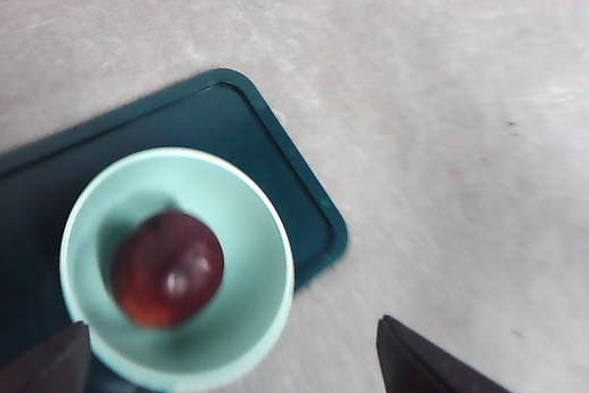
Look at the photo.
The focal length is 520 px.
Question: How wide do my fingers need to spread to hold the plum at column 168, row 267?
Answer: Approximately 6.2 cm.

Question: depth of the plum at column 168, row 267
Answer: Approximately 26.4 cm.

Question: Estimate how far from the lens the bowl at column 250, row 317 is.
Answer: Approximately 28.8 cm.

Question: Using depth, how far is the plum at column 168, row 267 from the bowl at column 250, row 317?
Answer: Approximately 5.7 cm.

